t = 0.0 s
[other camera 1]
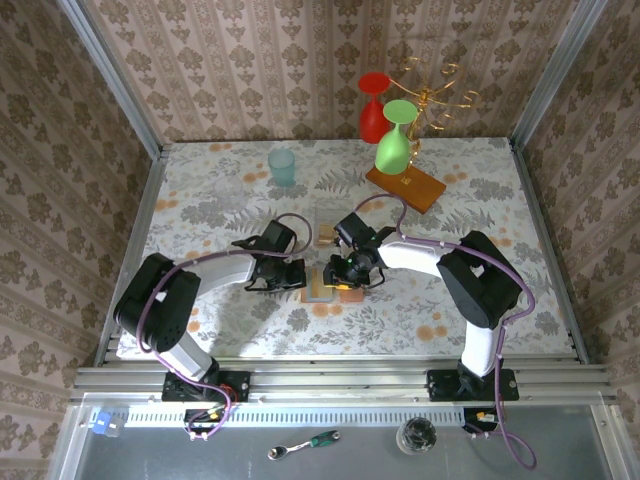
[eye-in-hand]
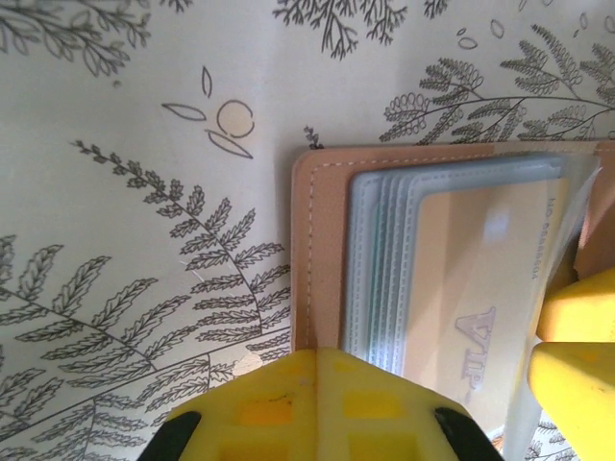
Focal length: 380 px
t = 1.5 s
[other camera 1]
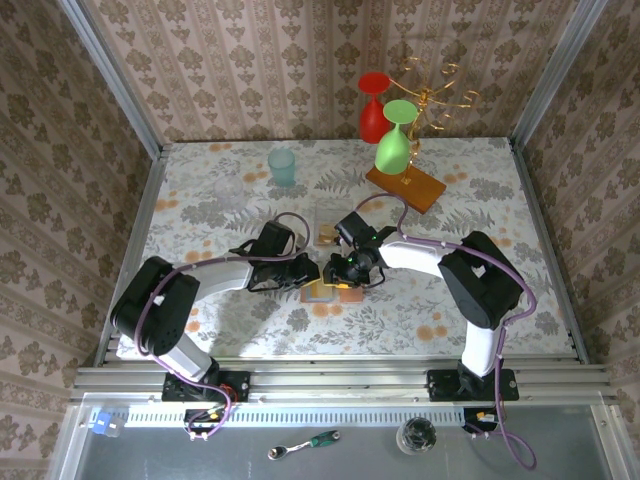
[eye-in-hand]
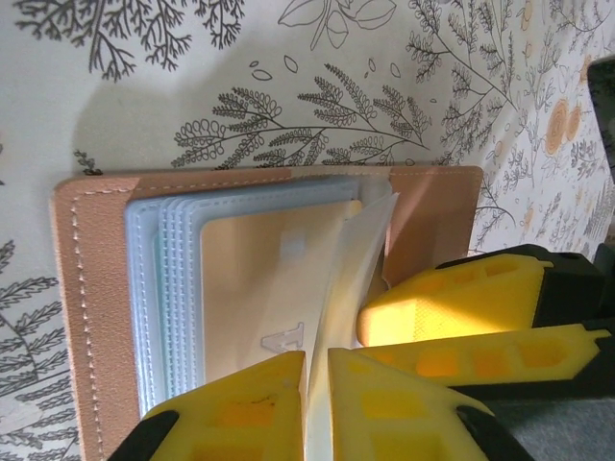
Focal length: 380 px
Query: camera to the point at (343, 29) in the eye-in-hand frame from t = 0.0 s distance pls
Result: ~7.8 centimetres
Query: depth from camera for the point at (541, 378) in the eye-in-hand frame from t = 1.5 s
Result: ~7.6 centimetres
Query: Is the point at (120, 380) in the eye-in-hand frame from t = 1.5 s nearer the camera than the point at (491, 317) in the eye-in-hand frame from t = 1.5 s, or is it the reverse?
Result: the point at (120, 380) in the eye-in-hand frame from t = 1.5 s
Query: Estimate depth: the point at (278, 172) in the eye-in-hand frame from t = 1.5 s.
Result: ~10.7 centimetres
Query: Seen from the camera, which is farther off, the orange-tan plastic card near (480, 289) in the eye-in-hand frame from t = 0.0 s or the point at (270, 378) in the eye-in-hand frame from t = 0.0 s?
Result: the orange-tan plastic card near (480, 289) in the eye-in-hand frame from t = 0.0 s
